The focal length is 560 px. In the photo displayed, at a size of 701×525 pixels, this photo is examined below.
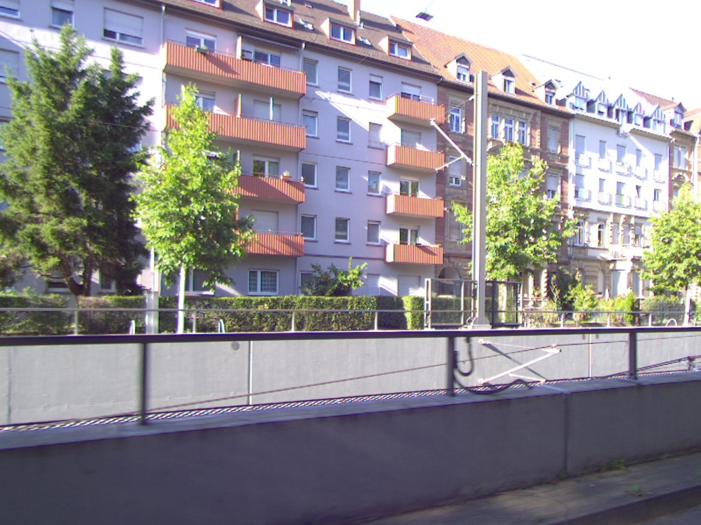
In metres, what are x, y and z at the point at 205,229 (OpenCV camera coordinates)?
(-4.94, -1.07, 19.62)

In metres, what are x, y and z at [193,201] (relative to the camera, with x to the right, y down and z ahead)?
(-5.11, -1.89, 18.80)

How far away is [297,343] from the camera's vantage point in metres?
11.7

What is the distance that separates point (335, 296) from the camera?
86.7 ft

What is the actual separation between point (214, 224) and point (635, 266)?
36.3m

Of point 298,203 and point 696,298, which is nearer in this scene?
point 298,203

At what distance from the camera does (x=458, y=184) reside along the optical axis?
37584 mm

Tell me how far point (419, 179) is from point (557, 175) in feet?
42.3

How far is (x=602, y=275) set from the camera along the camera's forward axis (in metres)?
44.1

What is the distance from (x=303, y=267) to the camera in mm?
32346

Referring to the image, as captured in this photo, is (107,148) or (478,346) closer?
(478,346)

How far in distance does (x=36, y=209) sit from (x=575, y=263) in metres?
35.9

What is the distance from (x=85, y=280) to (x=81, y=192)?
3.99 metres

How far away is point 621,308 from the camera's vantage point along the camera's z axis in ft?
119

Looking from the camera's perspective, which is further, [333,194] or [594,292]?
[594,292]

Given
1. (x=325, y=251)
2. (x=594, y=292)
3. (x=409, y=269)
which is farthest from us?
(x=594, y=292)

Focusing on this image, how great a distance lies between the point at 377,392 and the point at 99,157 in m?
15.5

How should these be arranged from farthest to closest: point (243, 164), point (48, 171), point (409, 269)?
point (409, 269) → point (243, 164) → point (48, 171)

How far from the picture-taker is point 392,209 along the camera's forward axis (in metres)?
35.1

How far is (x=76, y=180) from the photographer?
21.8 metres

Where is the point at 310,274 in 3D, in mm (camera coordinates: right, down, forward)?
(-2286, 698, 32457)

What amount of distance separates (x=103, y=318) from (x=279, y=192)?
11714 millimetres

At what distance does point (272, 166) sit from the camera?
1260 inches
